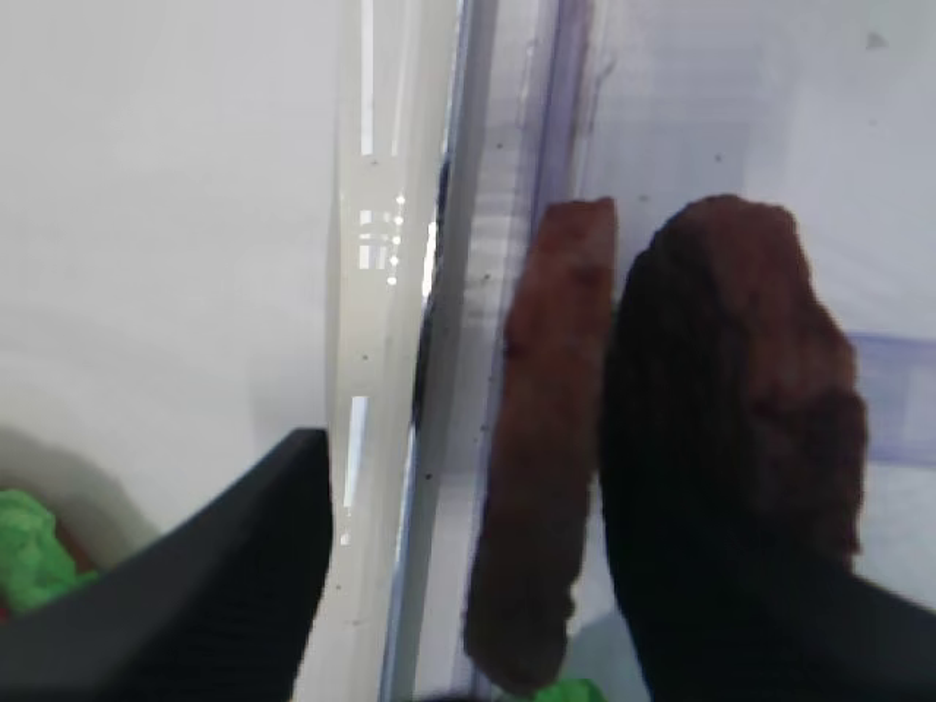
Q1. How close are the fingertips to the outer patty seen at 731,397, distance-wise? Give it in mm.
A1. 46 mm.

